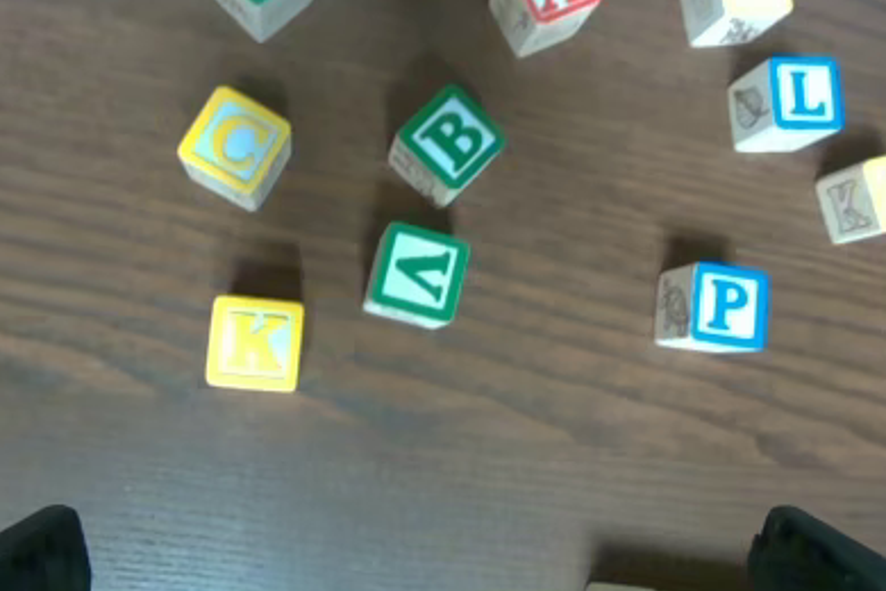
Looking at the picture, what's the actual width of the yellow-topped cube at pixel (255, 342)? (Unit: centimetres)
3.0 cm
